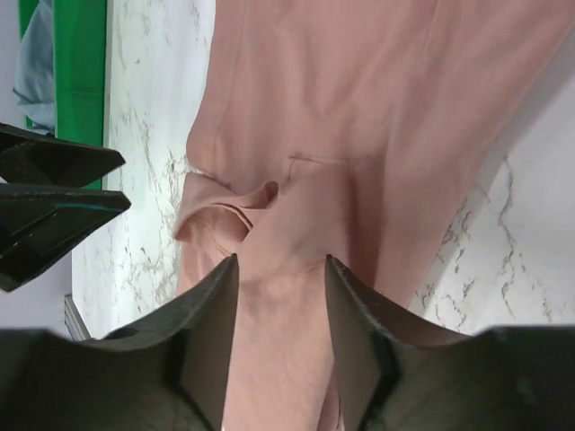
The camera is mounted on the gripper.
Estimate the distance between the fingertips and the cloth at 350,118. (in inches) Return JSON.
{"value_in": 4.1}
